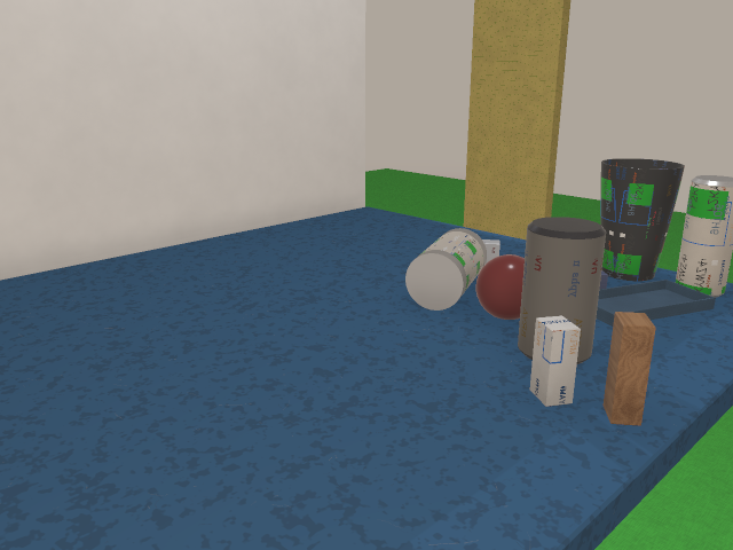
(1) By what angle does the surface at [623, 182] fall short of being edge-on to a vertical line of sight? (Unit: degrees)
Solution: About 4°.
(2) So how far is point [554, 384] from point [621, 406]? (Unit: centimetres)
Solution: About 5.0 centimetres.
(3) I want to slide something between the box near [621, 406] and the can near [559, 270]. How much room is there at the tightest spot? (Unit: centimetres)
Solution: About 6.8 centimetres.
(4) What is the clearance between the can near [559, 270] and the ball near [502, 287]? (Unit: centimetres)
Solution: About 2.5 centimetres.
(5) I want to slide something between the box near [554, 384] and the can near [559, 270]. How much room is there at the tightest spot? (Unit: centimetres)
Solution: About 3.9 centimetres.
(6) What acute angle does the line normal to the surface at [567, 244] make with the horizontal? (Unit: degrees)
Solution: About 0°.
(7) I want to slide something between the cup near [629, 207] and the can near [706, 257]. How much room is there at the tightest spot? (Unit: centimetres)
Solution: About 1.8 centimetres.
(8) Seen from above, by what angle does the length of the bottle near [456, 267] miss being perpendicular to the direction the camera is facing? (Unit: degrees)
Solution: About 68°.
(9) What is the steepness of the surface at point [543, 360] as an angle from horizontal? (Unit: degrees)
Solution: About 90°.
